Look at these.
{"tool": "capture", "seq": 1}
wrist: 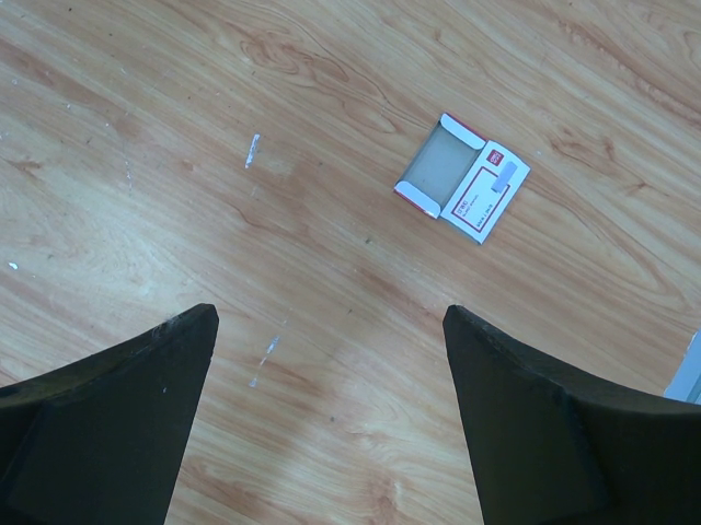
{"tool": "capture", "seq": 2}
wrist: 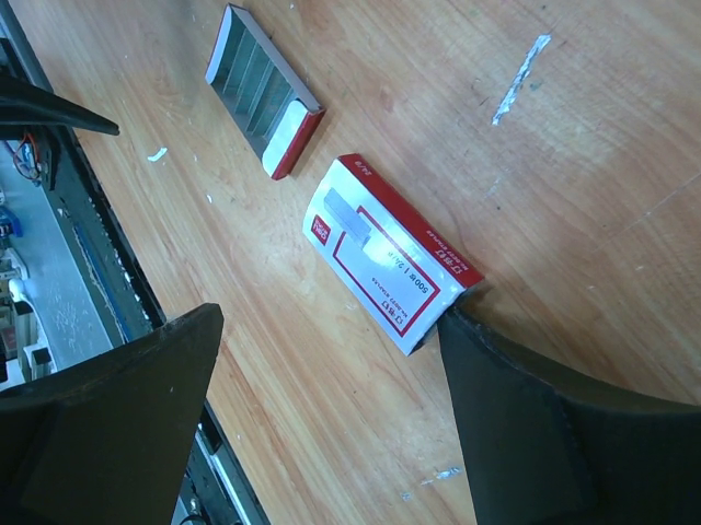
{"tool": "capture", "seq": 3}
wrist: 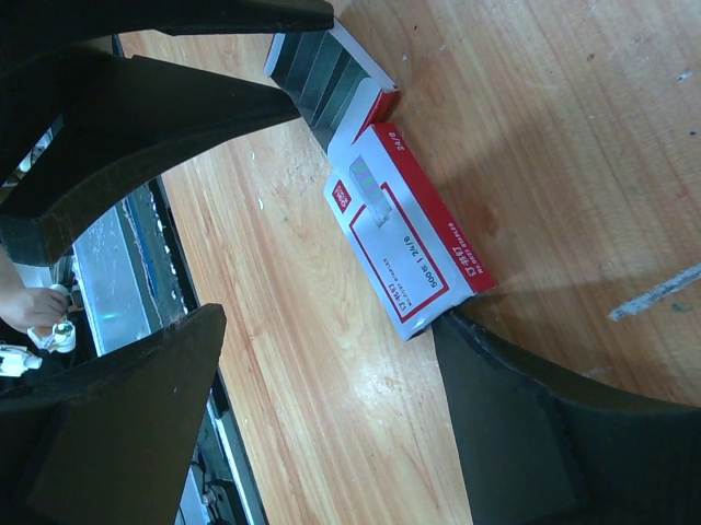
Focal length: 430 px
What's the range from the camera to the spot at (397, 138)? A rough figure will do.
approx. 0.15 meters

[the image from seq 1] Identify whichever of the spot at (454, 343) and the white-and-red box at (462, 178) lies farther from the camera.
the white-and-red box at (462, 178)

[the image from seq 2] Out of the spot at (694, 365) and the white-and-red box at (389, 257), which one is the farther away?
the white-and-red box at (389, 257)

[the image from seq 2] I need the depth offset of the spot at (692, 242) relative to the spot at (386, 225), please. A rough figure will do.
approx. -0.05 meters

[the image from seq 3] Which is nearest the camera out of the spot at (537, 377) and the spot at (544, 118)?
the spot at (537, 377)

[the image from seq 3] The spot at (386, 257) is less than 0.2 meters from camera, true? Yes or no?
yes

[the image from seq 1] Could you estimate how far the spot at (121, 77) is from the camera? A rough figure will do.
approx. 0.30 meters

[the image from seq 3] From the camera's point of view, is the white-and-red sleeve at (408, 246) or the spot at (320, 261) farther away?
the spot at (320, 261)

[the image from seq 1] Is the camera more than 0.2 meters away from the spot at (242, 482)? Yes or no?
yes

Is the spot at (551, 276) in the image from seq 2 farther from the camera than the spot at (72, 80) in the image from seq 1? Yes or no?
no

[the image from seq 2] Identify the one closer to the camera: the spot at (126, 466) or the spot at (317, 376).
the spot at (126, 466)

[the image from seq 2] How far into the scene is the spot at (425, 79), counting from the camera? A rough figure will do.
approx. 0.14 meters

